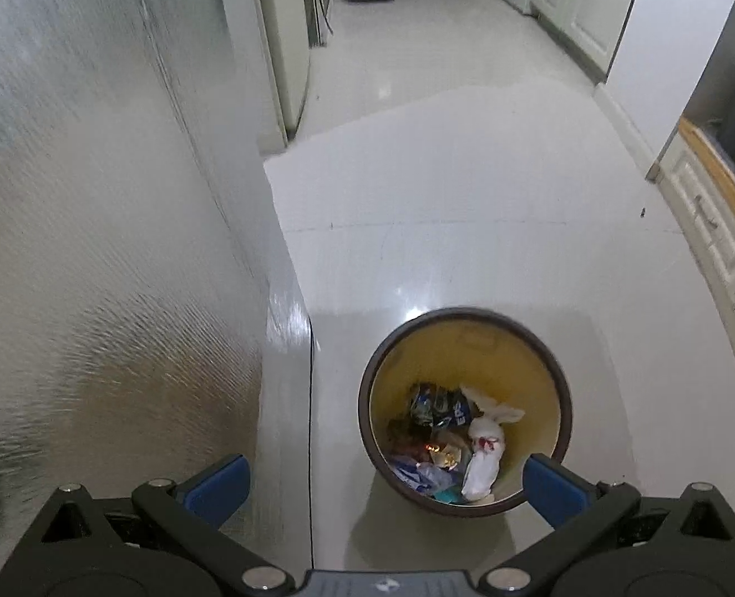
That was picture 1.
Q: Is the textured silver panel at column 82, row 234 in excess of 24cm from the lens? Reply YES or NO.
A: NO.
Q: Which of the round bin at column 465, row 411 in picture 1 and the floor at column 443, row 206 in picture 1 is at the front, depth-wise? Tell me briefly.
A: The round bin is closer to the camera.
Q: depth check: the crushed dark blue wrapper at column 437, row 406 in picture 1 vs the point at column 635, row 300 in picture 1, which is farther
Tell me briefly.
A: Farther: the point at column 635, row 300 in picture 1
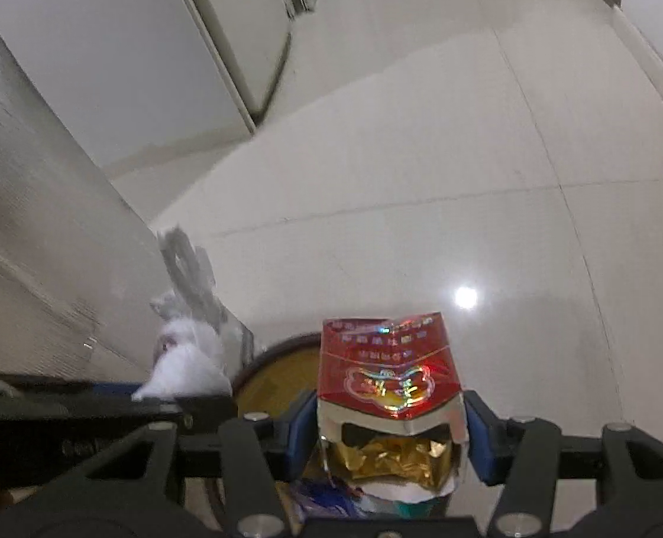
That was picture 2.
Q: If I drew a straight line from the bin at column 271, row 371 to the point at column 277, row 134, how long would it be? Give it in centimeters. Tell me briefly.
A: I get 75.8cm.
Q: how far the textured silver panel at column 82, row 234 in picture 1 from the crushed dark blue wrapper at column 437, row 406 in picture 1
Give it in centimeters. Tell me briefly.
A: I get 54.9cm.
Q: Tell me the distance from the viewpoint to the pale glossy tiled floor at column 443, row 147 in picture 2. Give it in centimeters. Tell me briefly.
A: Its depth is about 88.8cm.
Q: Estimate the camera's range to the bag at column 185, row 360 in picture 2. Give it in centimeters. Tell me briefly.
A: Depth: 20.2cm.
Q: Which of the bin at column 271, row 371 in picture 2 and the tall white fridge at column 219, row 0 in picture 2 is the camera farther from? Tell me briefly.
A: My answer is the tall white fridge.
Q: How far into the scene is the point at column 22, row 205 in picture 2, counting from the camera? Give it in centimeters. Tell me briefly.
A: Estimated at 32.1cm.
